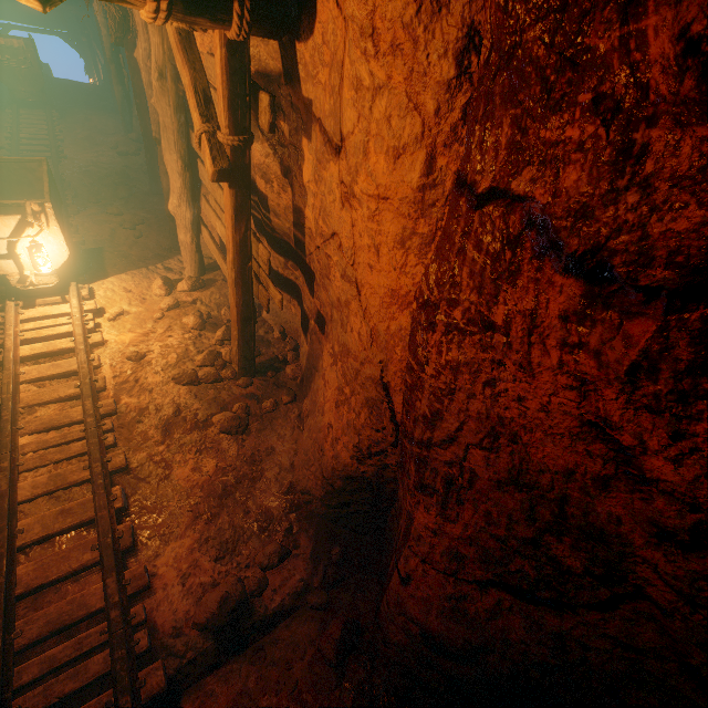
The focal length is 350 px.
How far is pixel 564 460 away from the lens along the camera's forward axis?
1.57 m

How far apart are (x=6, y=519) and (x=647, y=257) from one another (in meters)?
4.73

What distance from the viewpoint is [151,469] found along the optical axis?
3893mm

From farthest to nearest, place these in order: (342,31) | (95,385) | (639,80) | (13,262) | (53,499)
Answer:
(13,262), (95,385), (53,499), (342,31), (639,80)

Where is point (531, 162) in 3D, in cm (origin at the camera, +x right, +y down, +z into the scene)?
(65, -70, 129)

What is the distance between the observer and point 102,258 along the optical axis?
242 inches

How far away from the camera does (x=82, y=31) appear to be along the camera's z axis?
1614 centimetres

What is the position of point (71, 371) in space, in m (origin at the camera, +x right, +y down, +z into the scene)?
(-3.52, 0.21, 4.41)

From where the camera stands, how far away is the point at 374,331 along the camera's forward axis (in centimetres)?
271

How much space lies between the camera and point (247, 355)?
4.57 m

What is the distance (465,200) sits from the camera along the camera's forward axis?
65.1 inches

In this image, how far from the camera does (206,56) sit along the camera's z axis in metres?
3.57

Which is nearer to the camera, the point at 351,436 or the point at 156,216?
the point at 351,436

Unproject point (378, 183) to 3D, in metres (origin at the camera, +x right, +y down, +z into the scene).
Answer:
(0.15, -1.03, 2.13)

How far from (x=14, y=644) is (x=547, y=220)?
4.35 m

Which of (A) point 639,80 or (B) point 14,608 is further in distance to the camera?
(B) point 14,608

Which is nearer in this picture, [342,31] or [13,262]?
[342,31]

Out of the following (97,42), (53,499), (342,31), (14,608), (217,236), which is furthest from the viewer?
(97,42)

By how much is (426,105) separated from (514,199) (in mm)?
739

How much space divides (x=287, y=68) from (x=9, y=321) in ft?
15.6

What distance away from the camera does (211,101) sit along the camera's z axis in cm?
291

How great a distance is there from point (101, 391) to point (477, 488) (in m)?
4.47

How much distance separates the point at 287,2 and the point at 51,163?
8.99 meters
